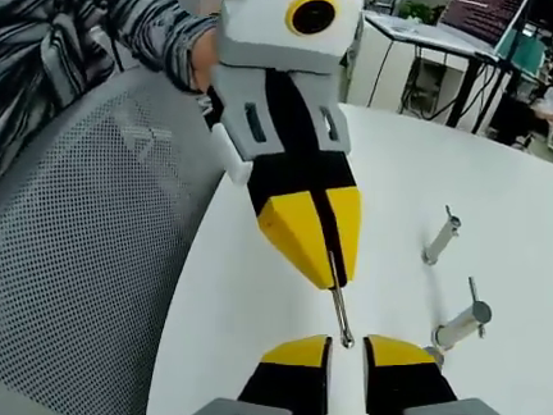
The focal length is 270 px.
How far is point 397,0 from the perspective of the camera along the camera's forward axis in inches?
114.83

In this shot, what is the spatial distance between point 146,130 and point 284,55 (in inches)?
6.94

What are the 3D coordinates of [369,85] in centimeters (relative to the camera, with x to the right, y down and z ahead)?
(65.4, -92.7, 179.2)

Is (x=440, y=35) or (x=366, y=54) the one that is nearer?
(x=440, y=35)

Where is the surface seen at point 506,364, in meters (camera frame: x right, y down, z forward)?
(0.209, 0.152, 0.153)

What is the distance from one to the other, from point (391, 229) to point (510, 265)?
0.17 metres

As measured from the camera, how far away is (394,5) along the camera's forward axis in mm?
2957

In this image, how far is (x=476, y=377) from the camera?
153mm

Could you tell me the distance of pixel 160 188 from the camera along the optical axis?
0.869 feet

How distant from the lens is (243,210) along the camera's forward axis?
298 mm

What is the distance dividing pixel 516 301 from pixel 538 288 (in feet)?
0.18

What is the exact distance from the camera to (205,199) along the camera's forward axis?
0.32 metres

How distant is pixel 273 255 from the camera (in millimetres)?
257

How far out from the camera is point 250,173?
0.418ft

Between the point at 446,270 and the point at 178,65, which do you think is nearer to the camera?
the point at 178,65

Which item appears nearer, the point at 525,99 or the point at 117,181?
the point at 117,181

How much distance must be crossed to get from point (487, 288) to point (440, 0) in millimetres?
4700

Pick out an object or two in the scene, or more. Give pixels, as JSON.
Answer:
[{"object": "thin steel cotter pin", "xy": [341, 314]}]
